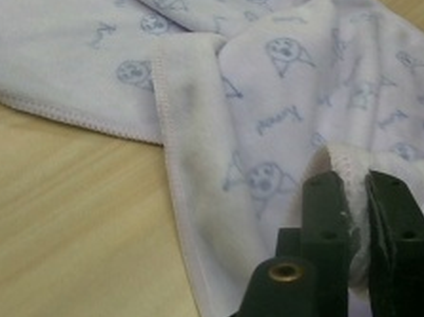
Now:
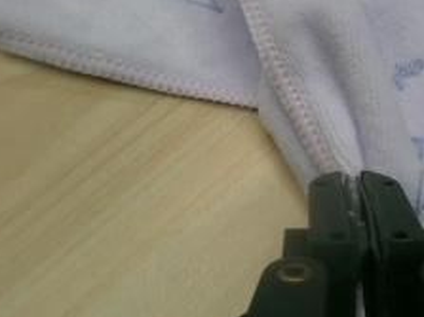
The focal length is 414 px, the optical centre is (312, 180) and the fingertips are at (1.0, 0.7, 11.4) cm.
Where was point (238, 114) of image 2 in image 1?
[155, 150]
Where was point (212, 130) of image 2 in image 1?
[136, 161]
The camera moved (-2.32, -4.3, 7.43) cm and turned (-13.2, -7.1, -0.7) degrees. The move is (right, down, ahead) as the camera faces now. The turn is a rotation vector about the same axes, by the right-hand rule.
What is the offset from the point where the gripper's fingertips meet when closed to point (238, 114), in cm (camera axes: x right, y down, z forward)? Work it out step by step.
Match in image 1: (155, 150)
Lens distortion: small
Without the rotation = (155, 150) rotated by (13.2, 7.1, 0.7) degrees = (207, 52)
Parallax in y = 52 − 114 = -62 px
Pixels from centre = 52 − 180 = -128 px
Depth = (focal length × move down − pixels from centre × move ahead) / parallax = (414 × (-4.3) − (-128) × 7.43) / (-62) = (-1780.2 − (-951.04)) / (-62) = -829.16 / (-62) = 13.4 cm
Right of the camera = (x − centre x) × depth / focal length = (238 − 312) × 13.4 / 414 = -2.4 cm
Down from the camera = (y − centre y) × depth / focal length = (114 − 180) × 13.4 / 414 = -2.1 cm
From the fingertips = (right, down, depth) − fingertips = (-2.4, -2.1, 13.4) − (1.0, 0.7, 11.4) = (-3.4, -2.8, 2.0) cm
Between the fingers? no
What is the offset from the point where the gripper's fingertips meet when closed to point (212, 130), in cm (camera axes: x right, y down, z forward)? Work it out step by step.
Match in image 1: (136, 161)
Lens distortion: small
Without the rotation = (136, 161) rotated by (13.2, 7.1, 0.7) degrees = (189, 64)
Parallax in y = 64 − 130 = -66 px
Pixels from centre = 64 − 180 = -116 px
Depth = (focal length × move down − pixels from centre × move ahead) / parallax = (414 × (-4.3) − (-116) × 7.43) / (-66) = (-1780.2 − (-861.88)) / (-66) = -918.32 / (-66) = 13.9 cm
Right of the camera = (x − centre x) × depth / focal length = (212 − 312) × 13.9 / 414 = -3.4 cm
Down from the camera = (y − centre y) × depth / focal length = (130 − 180) × 13.9 / 414 = -1.7 cm
From the fingertips = (right, down, depth) − fingertips = (-3.4, -1.7, 13.9) − (1.0, 0.7, 11.4) = (-4.4, -2.4, 2.5) cm
Between the fingers? no
